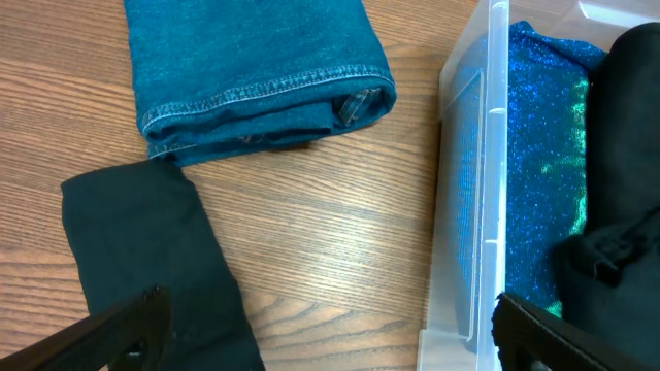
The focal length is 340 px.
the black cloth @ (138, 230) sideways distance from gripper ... left: 14.7 centimetres
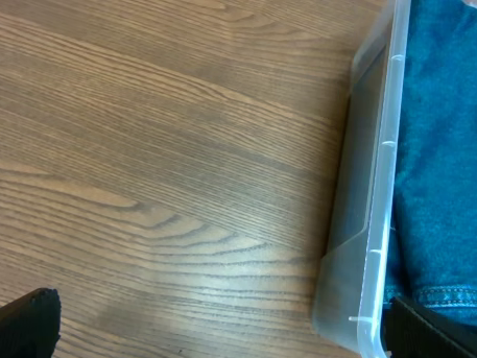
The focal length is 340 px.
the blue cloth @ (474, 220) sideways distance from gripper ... right: 19.1 centimetres
